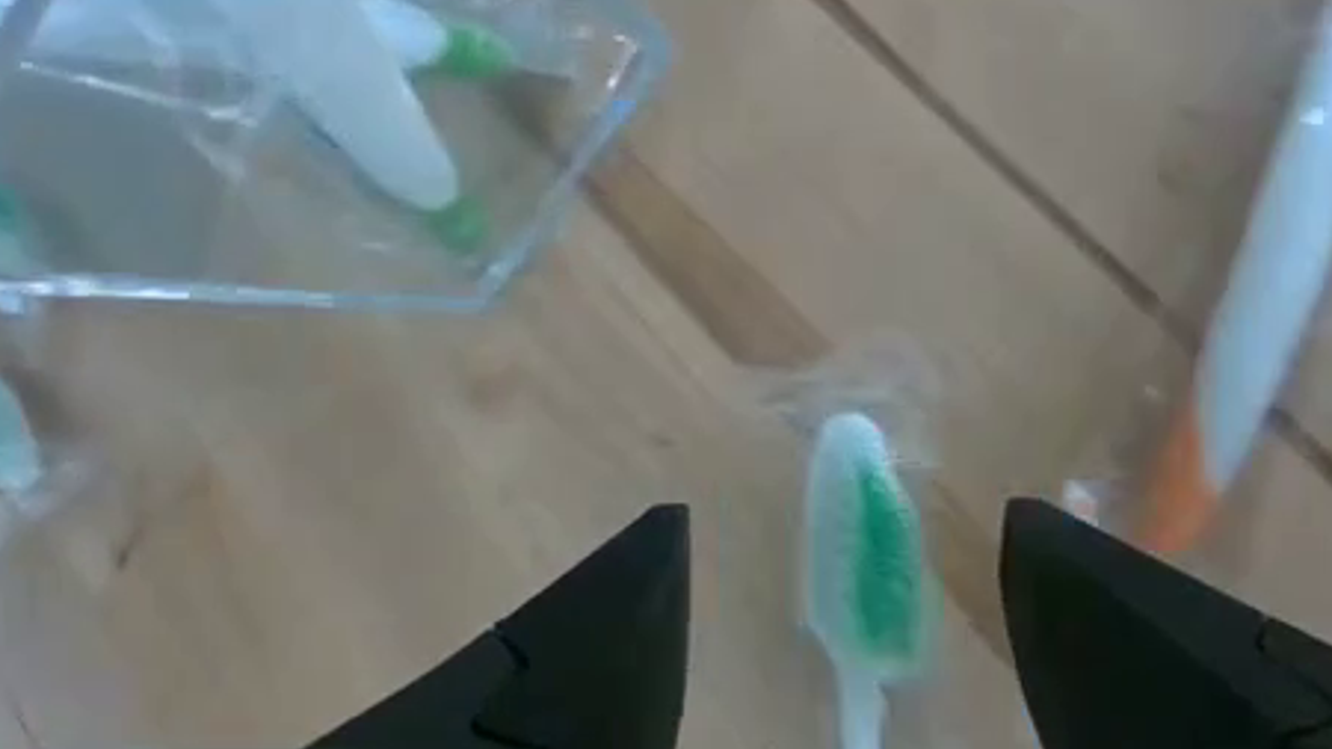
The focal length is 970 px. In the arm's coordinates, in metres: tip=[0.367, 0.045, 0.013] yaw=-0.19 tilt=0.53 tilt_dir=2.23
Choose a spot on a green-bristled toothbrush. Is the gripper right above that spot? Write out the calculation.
Green-bristled toothbrush: pixel (868, 599)
Where the gripper would land: (914, 528)
Error right in the picture ≈ -0.006 m
Error up in the picture ≈ -0.010 m
Picture right, in the arm's axes = (cos(yaw), sin(yaw)) = (cos(-0.19), sin(-0.19)) = (0.982, -0.189)
Picture up, in the arm's axes = (-sin(yaw), cos(yaw)) = (0.189, 0.982)
Move = error right × picture right + error up × picture up = -0.006 × (0.982, -0.189) + (-0.010) × (0.189, 0.982) = (-0.008, -0.009) m
New position = tip + move = (0.367, 0.045) + (-0.008, -0.009) = (0.359, 0.036) m
Length of the move = √((-0.008)² + (-0.009)²) = 0.012 m
Lined up (within 0.02 m)? 0.012 < 0.02, so yes
